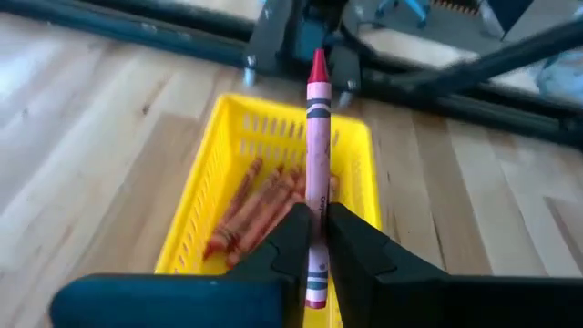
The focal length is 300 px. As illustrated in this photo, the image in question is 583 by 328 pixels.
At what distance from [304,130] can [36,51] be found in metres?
0.276

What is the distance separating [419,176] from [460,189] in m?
0.042

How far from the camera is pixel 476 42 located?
261.2 centimetres

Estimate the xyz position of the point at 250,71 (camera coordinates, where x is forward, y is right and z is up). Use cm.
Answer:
(30.6, -4.4, 9.8)

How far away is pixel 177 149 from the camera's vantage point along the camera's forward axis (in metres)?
0.247

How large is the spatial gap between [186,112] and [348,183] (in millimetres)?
163

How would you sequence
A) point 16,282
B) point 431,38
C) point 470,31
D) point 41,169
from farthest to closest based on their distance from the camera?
1. point 470,31
2. point 431,38
3. point 41,169
4. point 16,282

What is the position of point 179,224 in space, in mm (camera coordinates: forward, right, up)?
(151, -58, -30)

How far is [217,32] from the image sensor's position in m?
0.346

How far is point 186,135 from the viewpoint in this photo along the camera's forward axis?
258 mm

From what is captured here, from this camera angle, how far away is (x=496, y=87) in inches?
14.87

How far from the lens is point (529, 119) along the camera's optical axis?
356 mm

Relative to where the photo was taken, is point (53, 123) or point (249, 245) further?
point (53, 123)

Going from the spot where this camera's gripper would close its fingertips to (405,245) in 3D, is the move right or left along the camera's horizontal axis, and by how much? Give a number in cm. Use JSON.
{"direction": "right", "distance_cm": 8.0}

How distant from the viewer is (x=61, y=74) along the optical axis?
0.272 metres

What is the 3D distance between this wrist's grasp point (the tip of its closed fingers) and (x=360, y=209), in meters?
0.090

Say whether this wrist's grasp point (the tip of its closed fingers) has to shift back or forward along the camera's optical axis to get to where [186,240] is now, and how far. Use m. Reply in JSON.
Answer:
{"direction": "forward", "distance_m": 0.047}

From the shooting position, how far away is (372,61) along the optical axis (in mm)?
353

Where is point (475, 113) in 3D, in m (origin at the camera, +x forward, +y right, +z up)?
(0.347, 0.215, 0.063)

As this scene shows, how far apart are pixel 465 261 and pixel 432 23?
301.1 cm

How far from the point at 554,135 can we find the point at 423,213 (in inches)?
9.41

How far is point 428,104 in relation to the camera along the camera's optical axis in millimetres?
344

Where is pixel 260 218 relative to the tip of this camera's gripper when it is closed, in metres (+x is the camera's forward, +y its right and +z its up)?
(0.099, -0.034, -0.018)

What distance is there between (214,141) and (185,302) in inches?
6.59

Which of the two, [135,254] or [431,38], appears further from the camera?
[431,38]

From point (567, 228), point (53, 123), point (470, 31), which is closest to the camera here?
point (53, 123)

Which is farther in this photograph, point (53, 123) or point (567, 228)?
point (567, 228)
